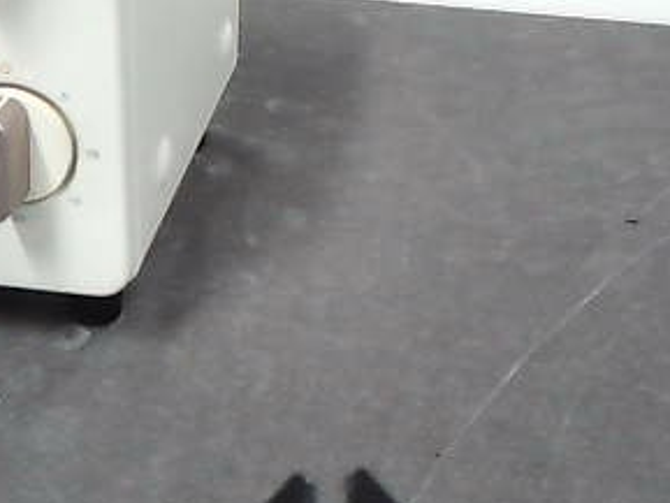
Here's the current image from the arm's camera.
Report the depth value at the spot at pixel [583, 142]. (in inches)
Looks like 21.0 inches.
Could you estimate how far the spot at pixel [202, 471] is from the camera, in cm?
30.7 centimeters.
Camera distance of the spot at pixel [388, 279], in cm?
Around 40.6 centimeters.
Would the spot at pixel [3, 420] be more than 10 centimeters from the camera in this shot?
Yes.
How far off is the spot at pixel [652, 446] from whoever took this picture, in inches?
Around 13.1 inches.
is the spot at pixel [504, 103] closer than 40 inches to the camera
Yes.
